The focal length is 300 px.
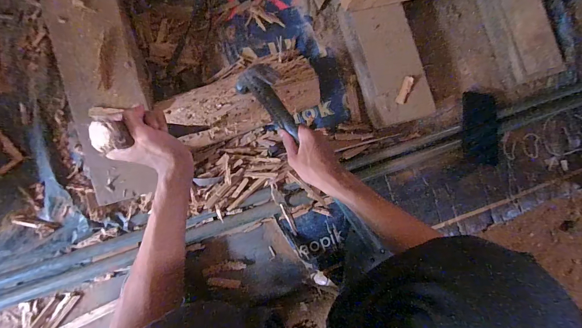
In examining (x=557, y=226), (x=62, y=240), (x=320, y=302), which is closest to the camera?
(x=62, y=240)

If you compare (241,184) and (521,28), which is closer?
(241,184)

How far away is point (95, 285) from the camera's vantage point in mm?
556

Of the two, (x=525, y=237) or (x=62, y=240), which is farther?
(x=525, y=237)

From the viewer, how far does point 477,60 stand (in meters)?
0.696

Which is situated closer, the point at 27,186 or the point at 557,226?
the point at 27,186

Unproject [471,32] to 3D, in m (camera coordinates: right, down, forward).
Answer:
(0.435, -0.317, 0.691)

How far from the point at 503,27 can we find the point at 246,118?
62.3 centimetres

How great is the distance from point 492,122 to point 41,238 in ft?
3.034

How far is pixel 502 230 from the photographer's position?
644mm

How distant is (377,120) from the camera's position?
1.956ft

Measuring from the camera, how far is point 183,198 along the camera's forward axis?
0.415m

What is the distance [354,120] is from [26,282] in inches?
26.22

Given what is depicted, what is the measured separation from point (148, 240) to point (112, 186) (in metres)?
0.186

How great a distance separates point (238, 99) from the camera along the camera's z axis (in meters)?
0.548

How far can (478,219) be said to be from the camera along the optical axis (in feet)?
2.113

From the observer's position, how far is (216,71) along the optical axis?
614 mm

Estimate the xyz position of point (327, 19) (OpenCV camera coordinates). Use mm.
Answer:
(80, -315, 634)

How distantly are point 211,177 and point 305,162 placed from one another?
19.0 cm

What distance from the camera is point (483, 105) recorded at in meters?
0.673

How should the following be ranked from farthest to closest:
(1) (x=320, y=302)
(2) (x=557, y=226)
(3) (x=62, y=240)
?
(2) (x=557, y=226), (1) (x=320, y=302), (3) (x=62, y=240)

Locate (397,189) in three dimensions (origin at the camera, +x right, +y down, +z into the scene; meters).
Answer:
(0.227, 0.054, 0.625)

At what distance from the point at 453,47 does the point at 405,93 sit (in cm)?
20.7
